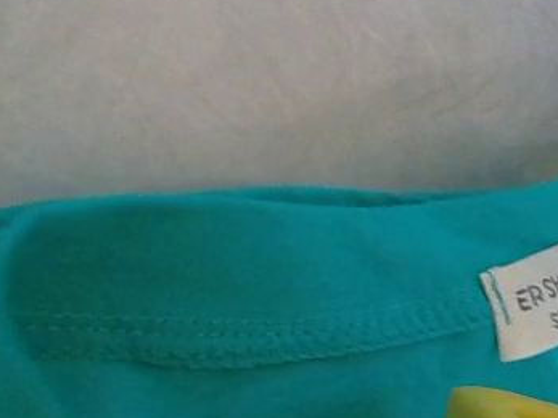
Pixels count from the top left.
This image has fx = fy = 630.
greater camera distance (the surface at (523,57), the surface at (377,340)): The surface at (523,57)
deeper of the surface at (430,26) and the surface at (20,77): The surface at (430,26)
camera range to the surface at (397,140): 0.14 metres
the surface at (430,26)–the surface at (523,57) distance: 0.04 metres
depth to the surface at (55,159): 0.09 metres
